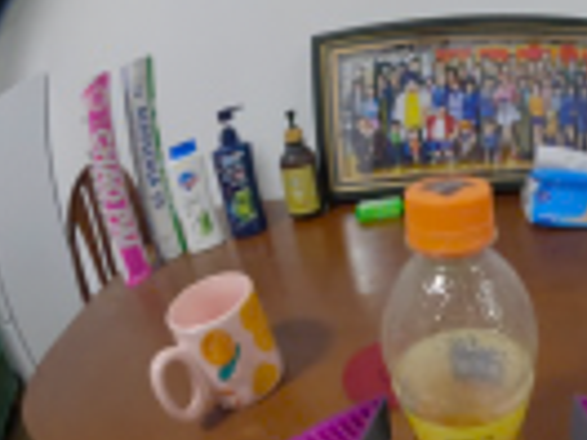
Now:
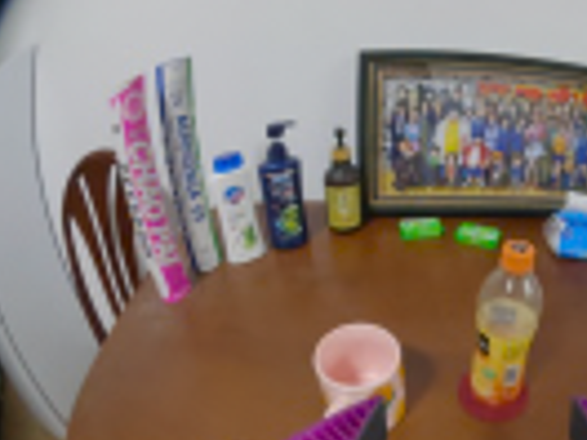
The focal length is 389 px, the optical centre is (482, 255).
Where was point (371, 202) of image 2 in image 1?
[333, 187]
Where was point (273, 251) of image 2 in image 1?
[232, 238]
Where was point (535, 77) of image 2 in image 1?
[499, 36]
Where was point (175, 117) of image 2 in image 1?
[135, 109]
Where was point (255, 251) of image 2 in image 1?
[213, 237]
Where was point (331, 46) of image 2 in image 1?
[292, 39]
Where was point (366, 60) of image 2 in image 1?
[318, 43]
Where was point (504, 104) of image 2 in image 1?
[467, 68]
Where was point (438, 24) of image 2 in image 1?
[392, 0]
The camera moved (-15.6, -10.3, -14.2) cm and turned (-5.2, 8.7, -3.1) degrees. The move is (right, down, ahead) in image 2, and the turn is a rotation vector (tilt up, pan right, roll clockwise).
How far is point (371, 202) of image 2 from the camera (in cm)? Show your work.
In image 1: (333, 187)
Lens distortion: too large to triangulate
Estimated depth ~ 80.8 cm
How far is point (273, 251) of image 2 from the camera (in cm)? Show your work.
In image 1: (232, 238)
Lens distortion: too large to triangulate
Estimated depth ~ 69.2 cm
